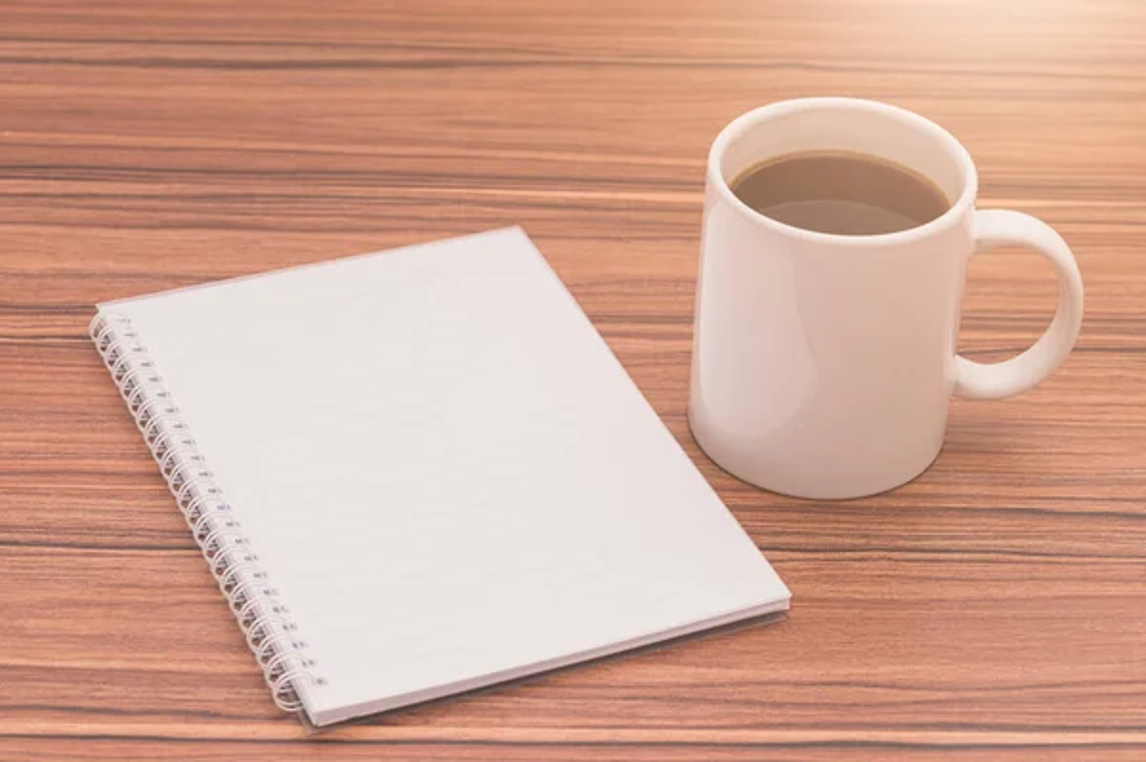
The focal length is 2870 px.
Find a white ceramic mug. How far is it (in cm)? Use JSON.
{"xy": [847, 312], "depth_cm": 84.5}
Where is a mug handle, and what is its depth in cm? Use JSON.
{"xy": [1059, 325], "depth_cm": 88.3}
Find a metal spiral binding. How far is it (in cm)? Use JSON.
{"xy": [207, 512], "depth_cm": 86.7}
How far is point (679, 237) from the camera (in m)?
1.008
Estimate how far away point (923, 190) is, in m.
0.879
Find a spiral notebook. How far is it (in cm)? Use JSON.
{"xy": [424, 476], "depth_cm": 88.2}
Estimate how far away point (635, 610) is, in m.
0.839
